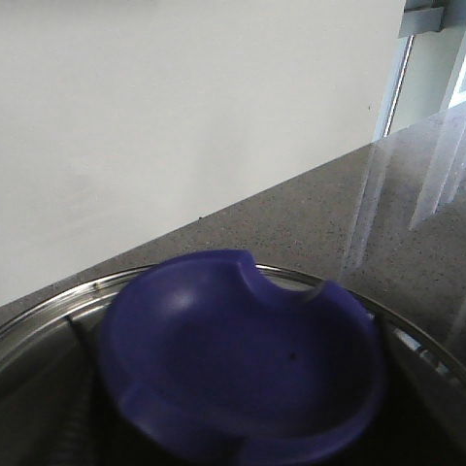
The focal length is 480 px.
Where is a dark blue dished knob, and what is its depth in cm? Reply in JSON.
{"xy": [238, 369], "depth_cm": 9.5}
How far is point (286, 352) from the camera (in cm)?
9.7
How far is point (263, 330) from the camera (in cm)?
10.1
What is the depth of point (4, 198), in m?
0.366
